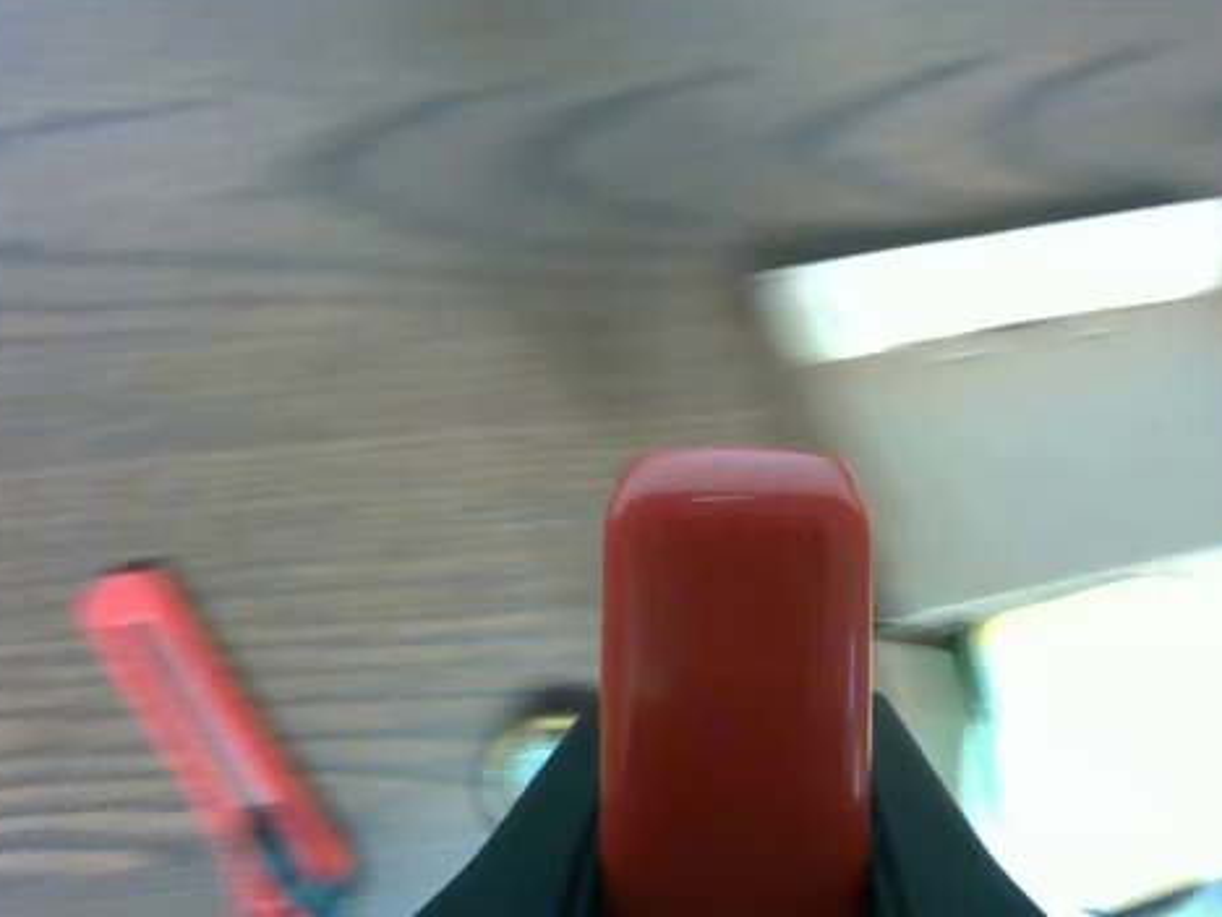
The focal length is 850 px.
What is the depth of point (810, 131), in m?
0.366
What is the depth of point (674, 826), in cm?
6.6
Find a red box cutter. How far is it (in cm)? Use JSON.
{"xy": [280, 842], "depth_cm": 28.6}
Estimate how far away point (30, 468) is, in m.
0.310
